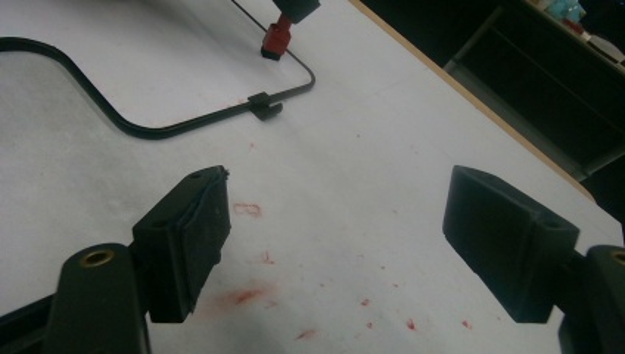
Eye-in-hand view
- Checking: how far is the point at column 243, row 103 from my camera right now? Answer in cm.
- The depth is 21.0 cm.
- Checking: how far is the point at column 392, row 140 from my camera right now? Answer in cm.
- The depth is 27.2 cm.
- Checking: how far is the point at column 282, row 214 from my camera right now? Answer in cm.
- The depth is 17.5 cm.
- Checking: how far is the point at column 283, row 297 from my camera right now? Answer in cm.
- The depth is 14.7 cm.
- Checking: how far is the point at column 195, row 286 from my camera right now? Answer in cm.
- The depth is 7.1 cm.
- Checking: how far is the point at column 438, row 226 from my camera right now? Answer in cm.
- The depth is 23.0 cm.
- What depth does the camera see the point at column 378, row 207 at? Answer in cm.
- 21.3 cm, roughly.
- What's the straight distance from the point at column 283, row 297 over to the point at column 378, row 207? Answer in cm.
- approx 9.4 cm
